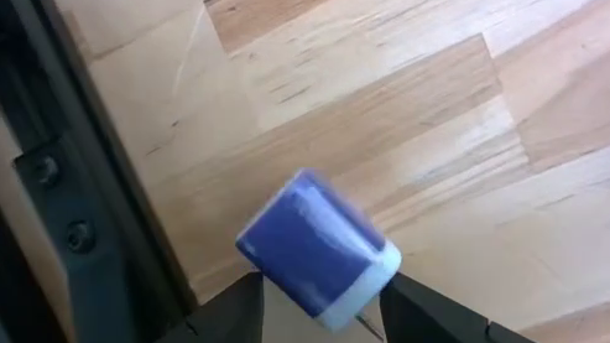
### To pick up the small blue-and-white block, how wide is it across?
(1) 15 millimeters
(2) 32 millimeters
(2) 32 millimeters

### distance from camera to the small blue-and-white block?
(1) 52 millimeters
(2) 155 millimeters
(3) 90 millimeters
(3) 90 millimeters

